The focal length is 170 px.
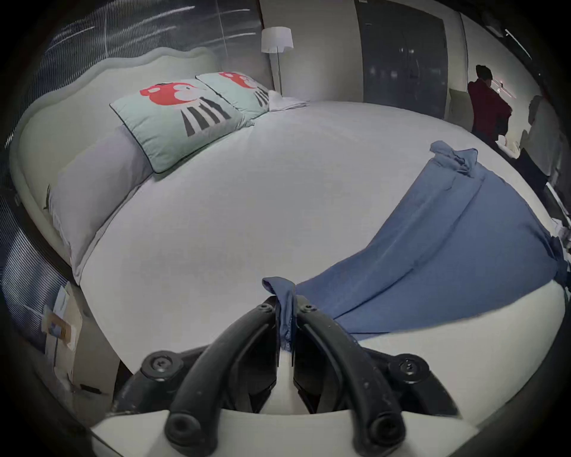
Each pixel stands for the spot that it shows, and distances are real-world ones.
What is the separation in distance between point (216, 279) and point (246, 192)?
0.133m

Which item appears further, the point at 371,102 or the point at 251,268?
the point at 371,102

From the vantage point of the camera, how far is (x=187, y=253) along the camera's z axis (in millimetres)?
172

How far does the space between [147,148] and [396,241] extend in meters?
0.545

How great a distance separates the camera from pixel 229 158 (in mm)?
337

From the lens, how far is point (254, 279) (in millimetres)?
142

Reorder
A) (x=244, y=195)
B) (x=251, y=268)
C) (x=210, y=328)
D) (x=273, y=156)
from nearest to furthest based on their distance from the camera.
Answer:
(x=210, y=328) < (x=251, y=268) < (x=244, y=195) < (x=273, y=156)

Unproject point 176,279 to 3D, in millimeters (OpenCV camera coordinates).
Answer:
(-116, 53, 151)

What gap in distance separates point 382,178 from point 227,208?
0.228 metres

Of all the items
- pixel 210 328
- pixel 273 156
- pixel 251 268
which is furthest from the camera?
pixel 273 156

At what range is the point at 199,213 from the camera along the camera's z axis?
21.8cm

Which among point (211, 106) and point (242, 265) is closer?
point (242, 265)

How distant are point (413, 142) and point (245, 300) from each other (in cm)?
51.0

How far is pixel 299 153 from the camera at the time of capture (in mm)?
302

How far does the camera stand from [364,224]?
0.547 feet

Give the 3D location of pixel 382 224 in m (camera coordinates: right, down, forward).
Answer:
(0.103, -0.005, 0.164)

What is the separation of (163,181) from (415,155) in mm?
582

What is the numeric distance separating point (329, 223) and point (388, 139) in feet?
1.140

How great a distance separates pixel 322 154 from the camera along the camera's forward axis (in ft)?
0.954

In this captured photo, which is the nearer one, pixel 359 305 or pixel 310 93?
pixel 359 305

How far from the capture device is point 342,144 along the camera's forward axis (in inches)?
12.56

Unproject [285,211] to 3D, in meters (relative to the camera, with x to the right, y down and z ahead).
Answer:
(0.000, -0.020, 0.195)

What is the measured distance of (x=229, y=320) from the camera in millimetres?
120
